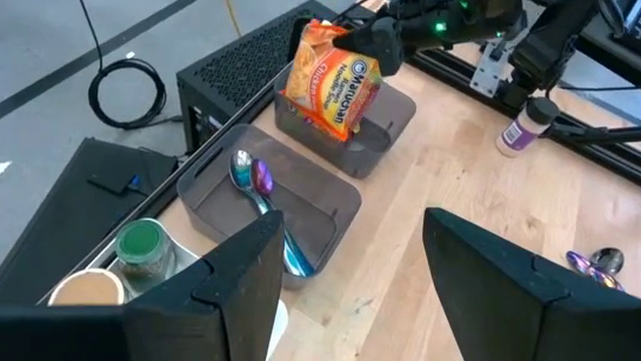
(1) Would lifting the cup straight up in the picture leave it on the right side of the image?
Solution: No
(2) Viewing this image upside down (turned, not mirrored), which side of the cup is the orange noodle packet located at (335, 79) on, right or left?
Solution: Left
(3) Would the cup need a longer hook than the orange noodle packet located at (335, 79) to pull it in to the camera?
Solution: No
